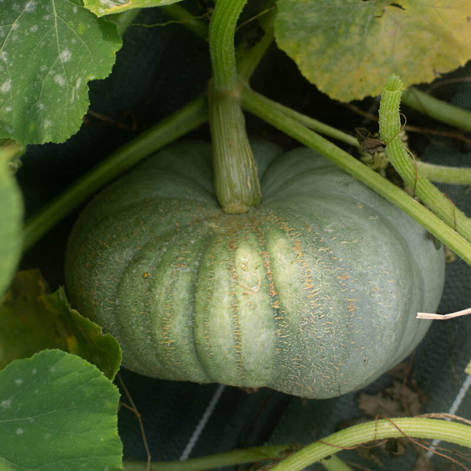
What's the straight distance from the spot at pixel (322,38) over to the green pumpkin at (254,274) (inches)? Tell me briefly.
8.2 inches or so.
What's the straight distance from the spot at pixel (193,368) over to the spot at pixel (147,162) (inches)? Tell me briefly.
7.6 inches or so.
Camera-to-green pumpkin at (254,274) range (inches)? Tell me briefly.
Close to 23.1 inches.
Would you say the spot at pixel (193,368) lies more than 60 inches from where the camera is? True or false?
false
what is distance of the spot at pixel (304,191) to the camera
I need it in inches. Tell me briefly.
25.9 inches from the camera.
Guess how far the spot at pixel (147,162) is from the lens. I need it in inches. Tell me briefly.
I'd estimate 28.1 inches.
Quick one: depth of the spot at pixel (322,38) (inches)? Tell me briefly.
Somewhere near 26.2 inches.
